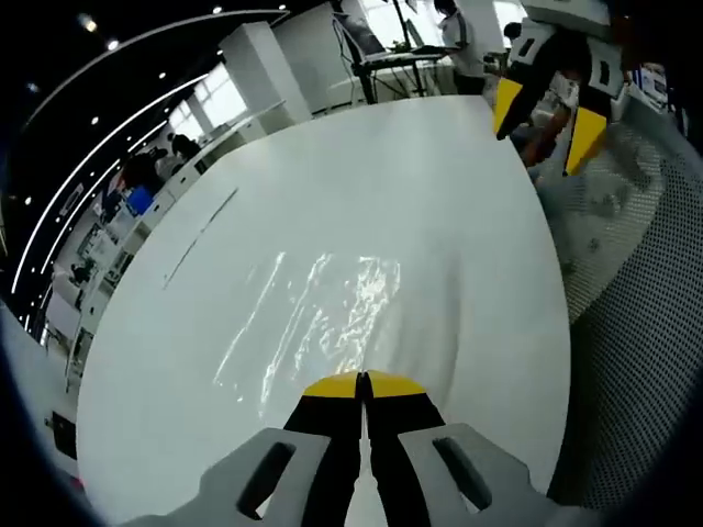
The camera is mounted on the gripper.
more remote of the spot at (320, 100) and the spot at (431, 199)	The spot at (320, 100).
viewer distance to the spot at (267, 366)	7 in.
the spot at (297, 143) range from camera	23 in.
the spot at (182, 391) distance from viewpoint	7 in.
camera depth of the spot at (268, 325)	8 in.
the spot at (357, 184) distance from viewpoint	12 in.
est. distance the spot at (431, 199) to the spot at (357, 184)	4 in.
